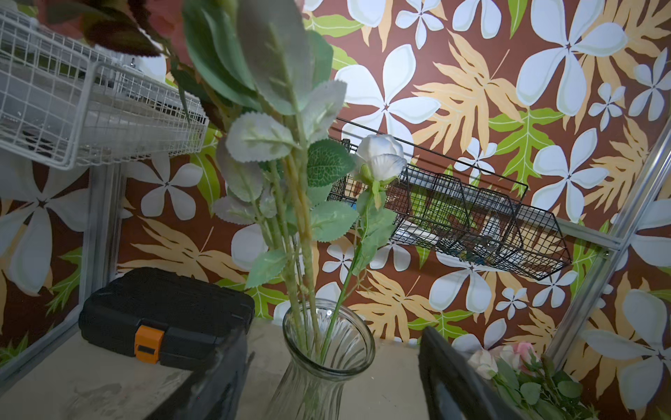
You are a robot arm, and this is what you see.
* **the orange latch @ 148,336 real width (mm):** 39
